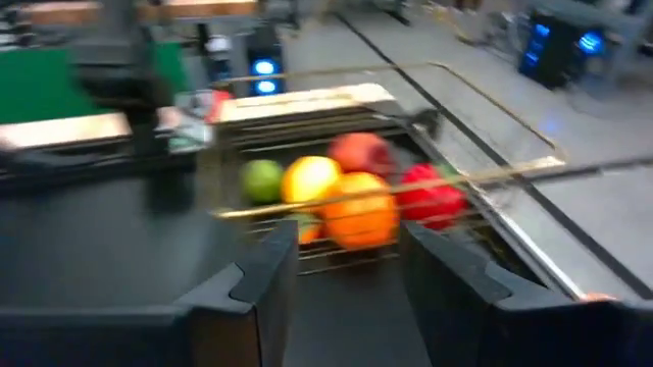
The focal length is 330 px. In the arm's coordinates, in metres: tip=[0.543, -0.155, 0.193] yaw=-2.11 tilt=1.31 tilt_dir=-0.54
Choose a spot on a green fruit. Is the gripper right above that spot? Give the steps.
Green fruit: at (262, 180)
Where the gripper would land: below the image
Error right in the image ≈ -0.078 m
Error up in the image ≈ 0.217 m
Image right, in the arm's axes = (cos(yaw), sin(yaw)) = (cos(-2.11), sin(-2.11)) = (-0.513, -0.858)
Image up, in the arm's axes = (-sin(yaw), cos(yaw)) = (0.858, -0.513)
Move = error right · image right + error up · image up = -0.078 · (-0.513, -0.858) + 0.217 · (0.858, -0.513) = (0.226, -0.044) m
Target = tip + move = (0.543, -0.155) + (0.226, -0.044) = (0.769, -0.199) m
Distance to move = √(0.226² + (-0.044)²) = 0.230 m
Lined up (within 0.02 m)? 0.230 ≥ 0.02, so no
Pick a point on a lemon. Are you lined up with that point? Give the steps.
Lemon: at (309, 178)
Where the gripper would land: below the image
Error right in the image ≈ -0.027 m
Error up in the image ≈ 0.207 m
Image right, in the arm's axes = (cos(yaw), sin(yaw)) = (cos(-2.11), sin(-2.11)) = (-0.513, -0.858)
Image up, in the arm's axes = (-sin(yaw), cos(yaw)) = (0.858, -0.513)
Move = error right · image right + error up · image up = -0.027 · (-0.513, -0.858) + 0.207 · (0.858, -0.513) = (0.191, -0.083) m
Target = tip + move = (0.543, -0.155) + (0.191, -0.083) = (0.734, -0.238) m
Distance to move = √(0.191² + (-0.083)²) = 0.208 m
Lined up (within 0.02 m)? 0.208 ≥ 0.02, so no
